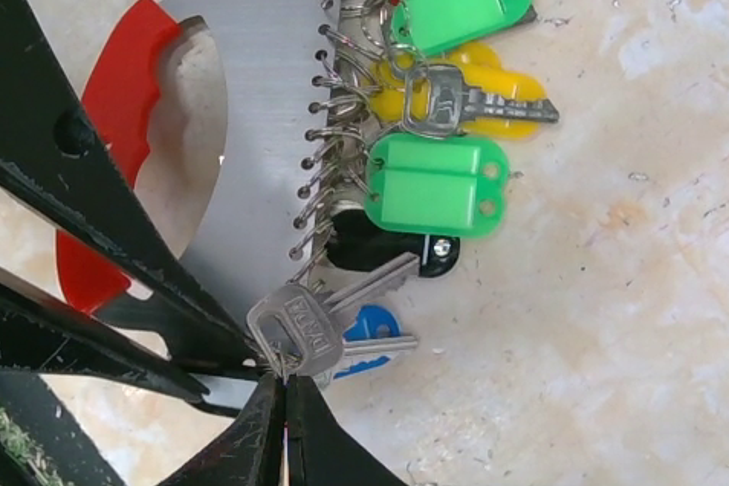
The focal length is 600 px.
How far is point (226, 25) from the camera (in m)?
0.20
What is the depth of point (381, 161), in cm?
20.7
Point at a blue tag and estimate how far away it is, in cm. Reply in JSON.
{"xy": [375, 323], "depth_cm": 21.2}
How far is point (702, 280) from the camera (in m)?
0.21
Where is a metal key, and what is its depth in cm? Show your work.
Position in the image: (456, 101)
Edges: (405, 100), (549, 100)
Size in pixels = 549 - 405 = 144 px
Actual size ≈ 4.9 cm
Distance from the camera = focal length * actual size / size in pixels = 600 * 4.9 / 144 = 20.4 cm
